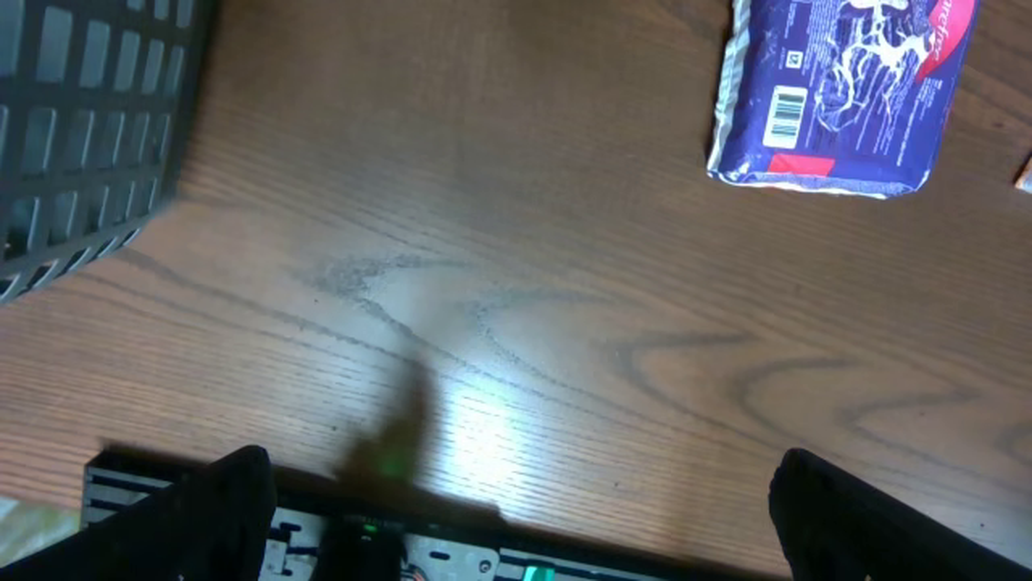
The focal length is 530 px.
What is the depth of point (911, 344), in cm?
40.3
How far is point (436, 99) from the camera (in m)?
0.333
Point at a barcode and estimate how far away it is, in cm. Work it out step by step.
Pixel: (790, 96)
Endpoints: (778, 147), (791, 87)
Size in pixels = √((791 − 778)² + (147 − 87)²) = 61 px
Real size ≈ 3.3 cm
Distance from the camera = focal length × real size / size in pixels = 530 × 3.3 / 61 = 28.7 cm
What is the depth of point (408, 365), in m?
0.376
